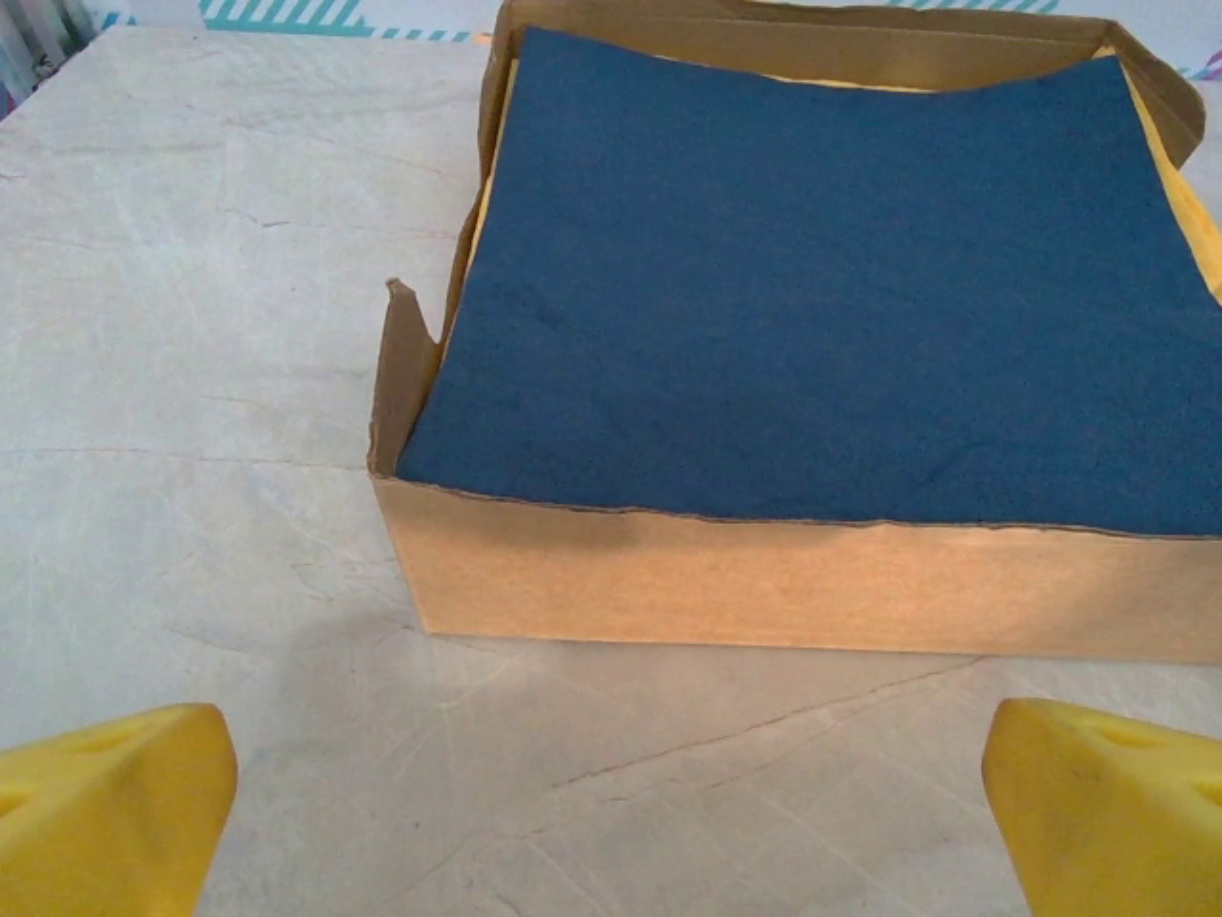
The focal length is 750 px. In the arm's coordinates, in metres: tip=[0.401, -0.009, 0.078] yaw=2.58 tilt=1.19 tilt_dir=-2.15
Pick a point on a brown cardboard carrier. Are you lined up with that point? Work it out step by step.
Brown cardboard carrier: at (499, 568)
Spot straight below the gripper: (590, 869)
Error right in the image ≈ -0.018 m
Error up in the image ≈ 0.042 m
Image right, in the arm's axes = (cos(yaw), sin(yaw)) = (cos(2.58), sin(2.58)) = (-0.846, 0.533)
Image up, in the arm's axes = (-sin(yaw), cos(yaw)) = (-0.533, -0.846)
Move = error right × image right + error up × image up = -0.018 × (-0.846, 0.533) + 0.042 × (-0.533, -0.846) = (-0.007, -0.045) m
New position = tip + move = (0.401, -0.009) + (-0.007, -0.045) = (0.394, -0.054) m
Distance to move = √((-0.007)² + (-0.045)²) = 0.046 m
Lined up (within 0.02 m)? 0.046 ≥ 0.02, so no
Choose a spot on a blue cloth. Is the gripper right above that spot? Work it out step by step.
Blue cloth: at (757, 297)
Spot straight below the gripper: (590, 869)
Error right in the image ≈ 0.042 m
Error up in the image ≈ 0.125 m
Image right, in the arm's axes = (cos(yaw), sin(yaw)) = (cos(2.58), sin(2.58)) = (-0.846, 0.533)
Image up, in the arm's axes = (-sin(yaw), cos(yaw)) = (-0.533, -0.846)
Move = error right × image right + error up × image up = 0.042 × (-0.846, 0.533) + 0.125 × (-0.533, -0.846) = (-0.102, -0.083) m
New position = tip + move = (0.401, -0.009) + (-0.102, -0.083) = (0.299, -0.092) m
Distance to move = √((-0.102)² + (-0.083)²) = 0.132 m
Lined up (within 0.02 m)? 0.132 ≥ 0.02, so no
